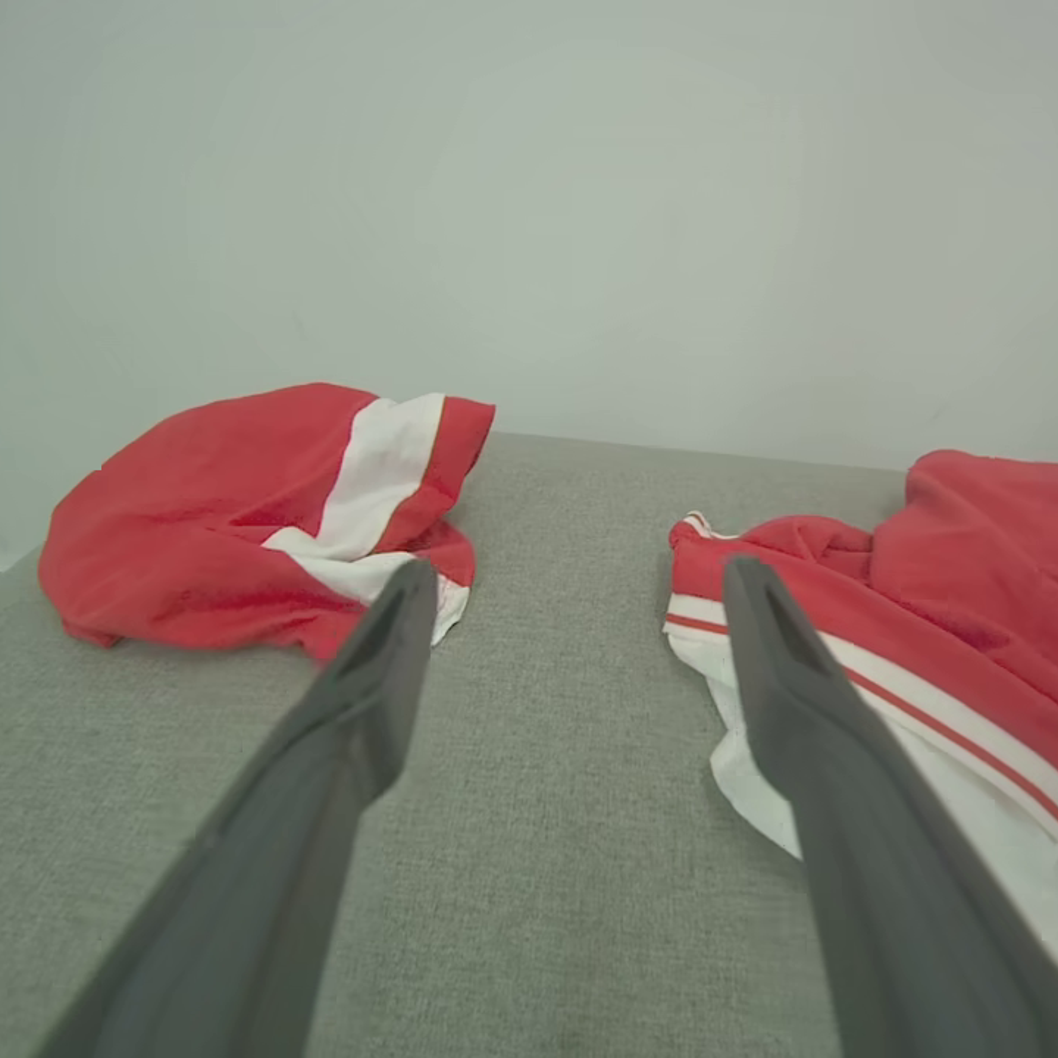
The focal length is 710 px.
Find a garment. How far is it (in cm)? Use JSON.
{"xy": [235, 534], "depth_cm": 28.1}
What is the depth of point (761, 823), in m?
0.226
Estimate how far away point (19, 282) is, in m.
0.636
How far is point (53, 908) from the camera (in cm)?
19.6
